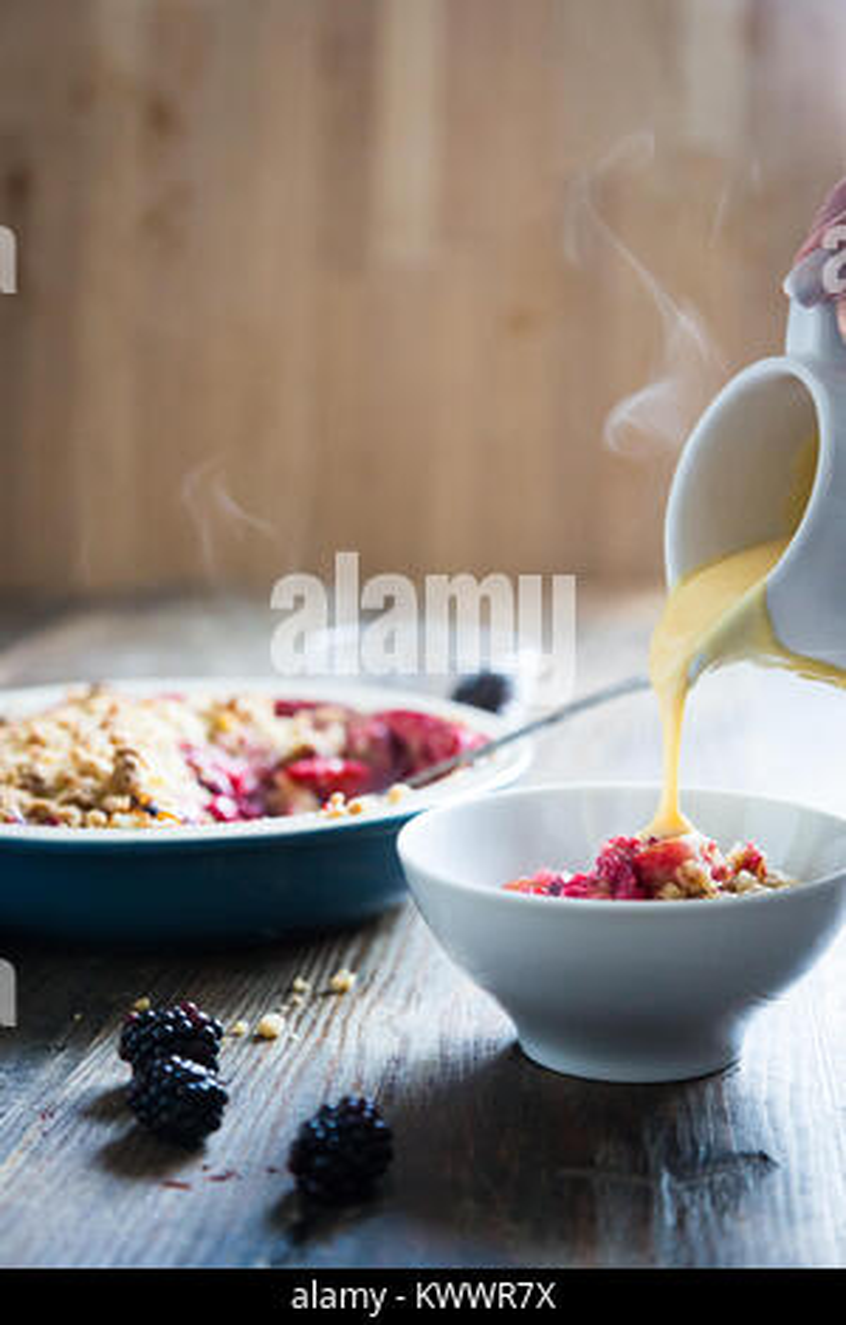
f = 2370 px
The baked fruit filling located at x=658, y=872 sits 60.8 centimeters from the camera.
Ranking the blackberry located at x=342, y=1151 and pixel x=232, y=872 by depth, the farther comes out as pixel x=232, y=872.
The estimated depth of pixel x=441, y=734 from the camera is 79.4 centimeters.
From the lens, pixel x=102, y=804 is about 69.5 centimeters away.
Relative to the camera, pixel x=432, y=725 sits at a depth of 80.0 centimeters.
